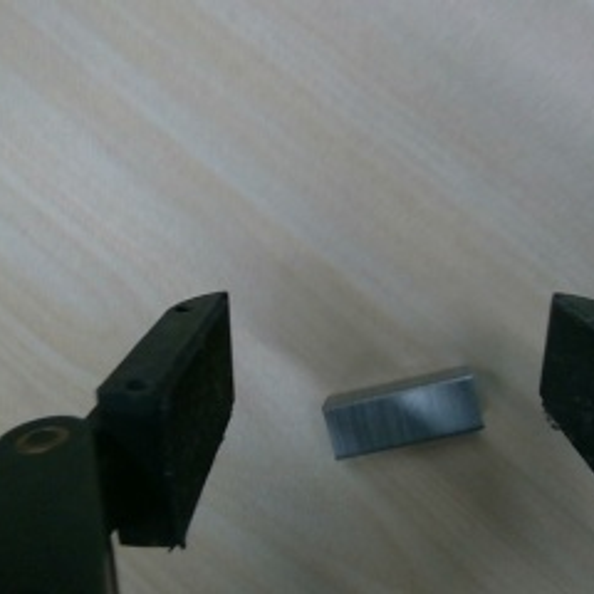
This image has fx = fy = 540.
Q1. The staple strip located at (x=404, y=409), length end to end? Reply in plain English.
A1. The physical length of the staple strip located at (x=404, y=409) comes to roughly 0.035 meters.

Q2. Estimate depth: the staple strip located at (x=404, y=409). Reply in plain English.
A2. In this image, the depth of the staple strip located at (x=404, y=409) is roughly 0.119 meters.

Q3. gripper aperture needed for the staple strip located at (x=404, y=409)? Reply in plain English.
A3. The real width of the staple strip located at (x=404, y=409) is roughly 0.014 meters.

